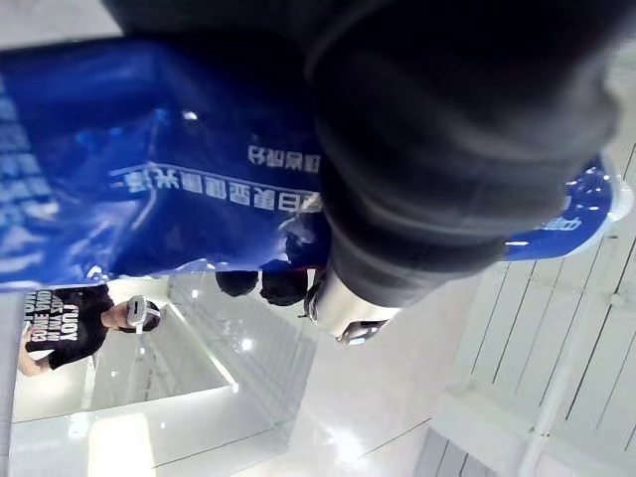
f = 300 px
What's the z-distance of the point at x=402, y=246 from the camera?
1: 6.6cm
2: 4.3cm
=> 1
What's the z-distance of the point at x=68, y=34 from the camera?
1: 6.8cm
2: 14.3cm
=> 1
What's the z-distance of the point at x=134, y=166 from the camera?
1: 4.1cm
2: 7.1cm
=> 2
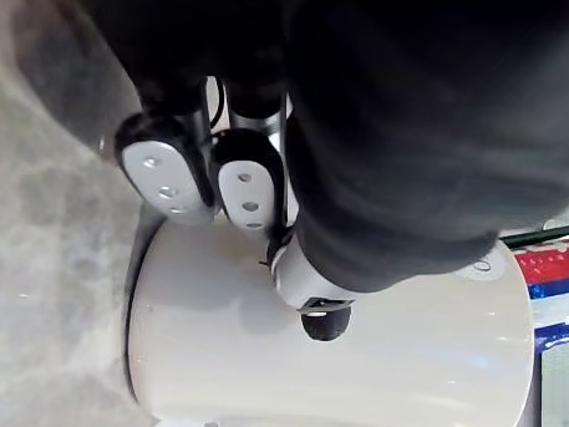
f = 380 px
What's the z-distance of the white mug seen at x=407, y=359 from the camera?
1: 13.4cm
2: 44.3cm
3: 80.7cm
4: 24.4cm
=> 1
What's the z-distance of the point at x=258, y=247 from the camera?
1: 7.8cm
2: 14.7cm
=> 2
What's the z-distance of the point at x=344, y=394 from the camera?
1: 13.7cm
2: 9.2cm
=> 1
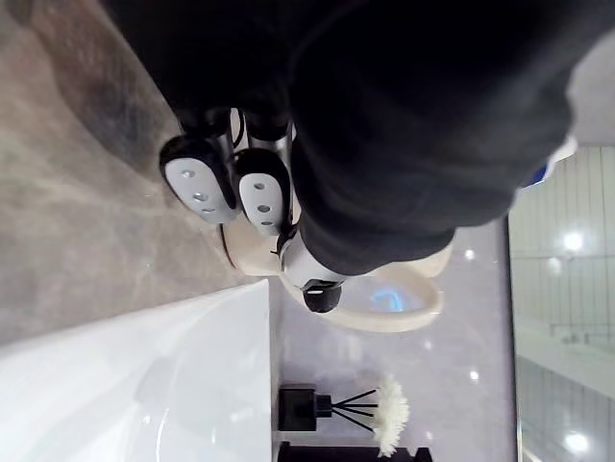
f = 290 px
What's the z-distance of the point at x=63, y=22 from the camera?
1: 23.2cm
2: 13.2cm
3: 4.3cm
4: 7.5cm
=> 4
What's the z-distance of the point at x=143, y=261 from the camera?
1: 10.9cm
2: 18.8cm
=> 1
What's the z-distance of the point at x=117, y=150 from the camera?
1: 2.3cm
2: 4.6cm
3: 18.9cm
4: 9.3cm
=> 4
